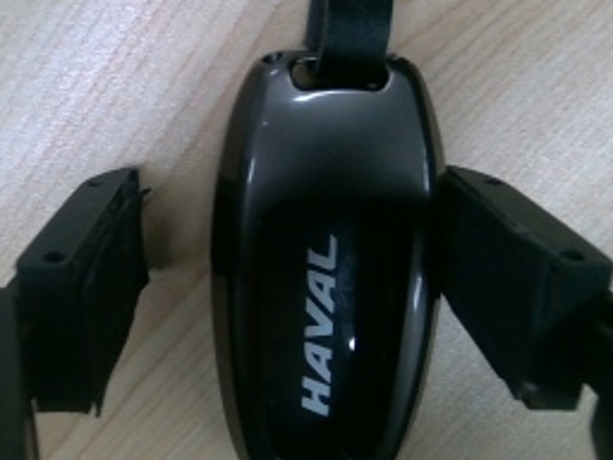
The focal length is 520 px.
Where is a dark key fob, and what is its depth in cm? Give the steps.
Position in the image: (331, 161)
Edges: (211, 252), (424, 263)
Span in the image = sqrt((424 - 211)^2 + (263 - 252)^2) = 213 px
True span ≈ 3.3 cm
Distance = focal length * true span / span in the image = 520 * 3.3 / 213 = 8.1 cm
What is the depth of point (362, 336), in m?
0.083
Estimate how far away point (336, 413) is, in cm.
8.6
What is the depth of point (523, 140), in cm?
10.1
